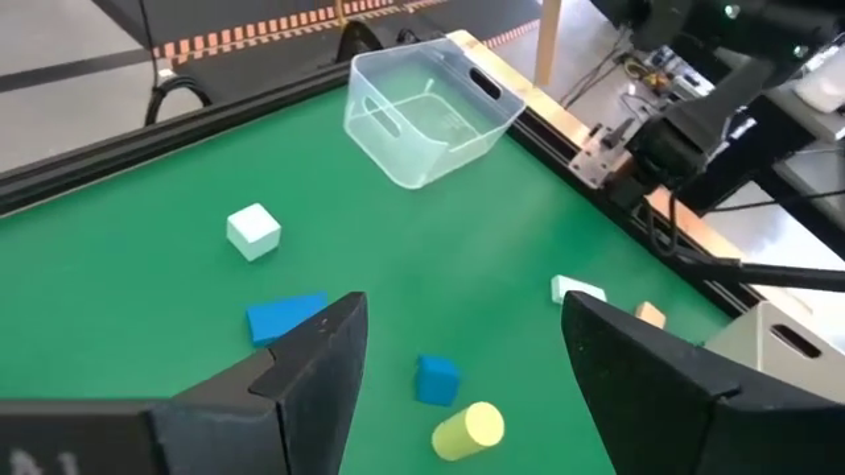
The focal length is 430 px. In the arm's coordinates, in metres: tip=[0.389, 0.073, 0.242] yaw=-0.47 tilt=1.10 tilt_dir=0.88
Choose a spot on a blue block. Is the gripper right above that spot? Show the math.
Blue block: pixel (439, 378)
Spot straight below the gripper: below the picture
Error right in the picture ≈ 0.094 m
Error up in the picture ≈ 0.082 m
Picture right, in the arm's axes = (cos(yaw), sin(yaw)) = (cos(-0.47), sin(-0.47)) = (0.892, -0.453)
Picture up, in the arm's axes = (-sin(yaw), cos(yaw)) = (0.453, 0.892)
Move = error right · picture right + error up · picture up = 0.094 · (0.892, -0.453) + 0.082 · (0.453, 0.892) = (0.121, 0.031) m
Goal = tip + move = (0.389, 0.073) + (0.121, 0.031) = (0.510, 0.104) m
Distance to move = √(0.121² + 0.031²) = 0.125 m
Lined up (within 0.02 m)? 0.125 ≥ 0.02, so no
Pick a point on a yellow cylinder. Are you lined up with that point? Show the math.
Yellow cylinder: pixel (468, 432)
Spot straight below the gripper: below the picture
Error right in the picture ≈ 0.097 m
Error up in the picture ≈ 0.030 m
Picture right, in the arm's axes = (cos(yaw), sin(yaw)) = (cos(-0.47), sin(-0.47)) = (0.892, -0.453)
Picture up, in the arm's axes = (-sin(yaw), cos(yaw)) = (0.453, 0.892)
Move = error right · picture right + error up · picture up = 0.097 · (0.892, -0.453) + 0.030 · (0.453, 0.892) = (0.100, -0.017) m
Goal = tip + move = (0.389, 0.073) + (0.100, -0.017) = (0.489, 0.056) m
Distance to move = √(0.100² + (-0.017)²) = 0.101 m
Lined up (within 0.02 m)? 0.101 ≥ 0.02, so no
